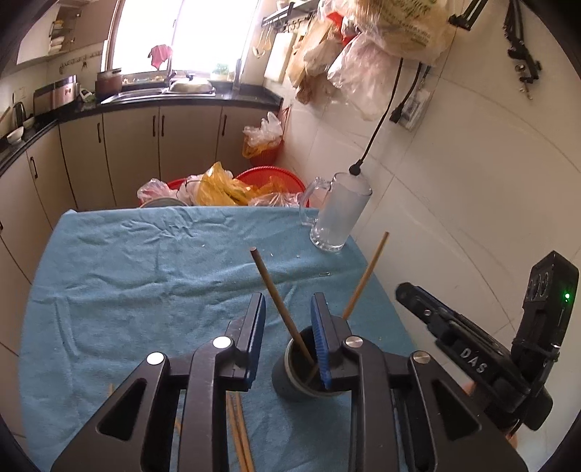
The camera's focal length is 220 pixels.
- Find the distance between the dark cylindrical utensil holder seen at x=291, y=381 and the camera. In cm, please. Just the number.
= 19.3
- Which is at a greater distance from the camera, the spot at pixel x=300, y=72 or the blue cloth seen at x=145, y=272?
= spot at pixel x=300, y=72
- Which sits closer to the camera, the spot at pixel x=394, y=370 or the spot at pixel x=171, y=147, in this frame?
= spot at pixel x=394, y=370
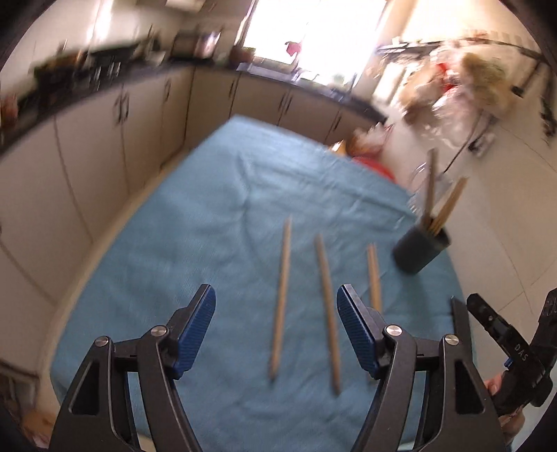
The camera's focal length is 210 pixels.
- Find the distance between the spot at pixel x=341, y=174 and the camera. In cm, please. Just the number.
= 52.7
- Which is at a greater distance from the camera, the spot at pixel x=309, y=264 or the spot at pixel x=278, y=314?
= spot at pixel x=309, y=264
- Which sits closer to the camera, the blue cloth seen at x=209, y=216 or the spot at pixel x=249, y=339, in this frame?
= spot at pixel x=249, y=339
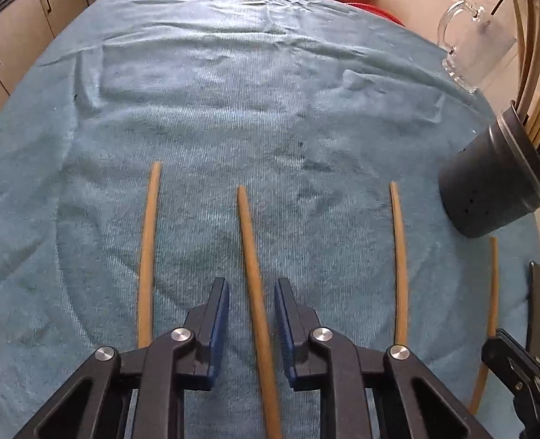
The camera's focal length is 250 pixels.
- Find the distance between the chopstick seen at x=254, y=288 and the camera. In cm, please. Just the number.
= 12.7
- Which is at a greater distance from the camera, the spot at pixel x=341, y=89 or the spot at pixel x=220, y=307?
= spot at pixel x=341, y=89
- Which sits closer to the camera, the spot at pixel x=85, y=59 or the spot at pixel x=341, y=395, in this frame?
= spot at pixel x=341, y=395
